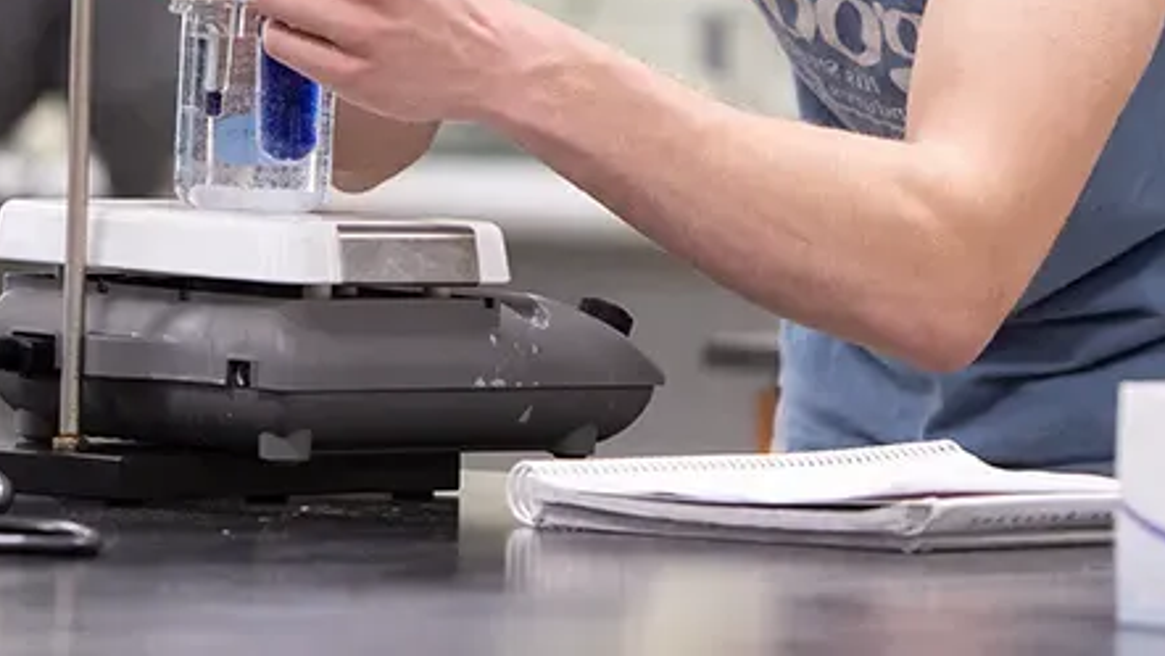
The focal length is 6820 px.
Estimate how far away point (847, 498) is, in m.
2.525
